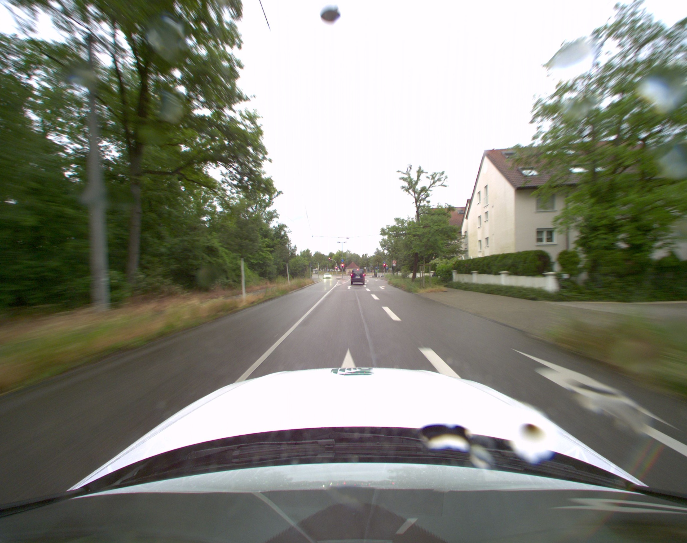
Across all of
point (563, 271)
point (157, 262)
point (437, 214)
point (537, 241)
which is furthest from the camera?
point (437, 214)

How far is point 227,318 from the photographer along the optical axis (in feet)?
29.6

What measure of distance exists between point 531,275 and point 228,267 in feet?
72.5

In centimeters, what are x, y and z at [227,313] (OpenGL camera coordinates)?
(-468, -168, -998)

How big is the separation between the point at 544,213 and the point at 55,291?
29862 mm

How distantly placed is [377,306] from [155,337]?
7532mm

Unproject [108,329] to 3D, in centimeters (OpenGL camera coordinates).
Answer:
(-491, -120, -527)

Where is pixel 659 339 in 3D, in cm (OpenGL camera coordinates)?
(478, -105, -395)

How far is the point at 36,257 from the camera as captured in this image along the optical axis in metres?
10.1

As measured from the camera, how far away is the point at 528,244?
20.7 m

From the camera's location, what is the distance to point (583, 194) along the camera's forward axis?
14.8 metres

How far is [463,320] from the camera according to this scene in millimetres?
8064

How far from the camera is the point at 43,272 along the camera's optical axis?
10.2 metres

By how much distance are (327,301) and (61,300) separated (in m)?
11.2

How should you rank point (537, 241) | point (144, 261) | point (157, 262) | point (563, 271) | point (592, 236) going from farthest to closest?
point (537, 241) > point (157, 262) > point (144, 261) > point (592, 236) > point (563, 271)

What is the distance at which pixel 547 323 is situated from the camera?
5.49 metres

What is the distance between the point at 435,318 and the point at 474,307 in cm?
338

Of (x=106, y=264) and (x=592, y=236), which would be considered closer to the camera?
(x=106, y=264)

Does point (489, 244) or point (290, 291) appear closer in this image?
point (290, 291)

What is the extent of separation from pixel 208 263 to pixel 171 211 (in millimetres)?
4690

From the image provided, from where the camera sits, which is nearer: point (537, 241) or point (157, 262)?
point (157, 262)

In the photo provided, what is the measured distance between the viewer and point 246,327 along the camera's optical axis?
23.8 ft

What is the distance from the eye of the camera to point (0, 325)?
28.8 ft
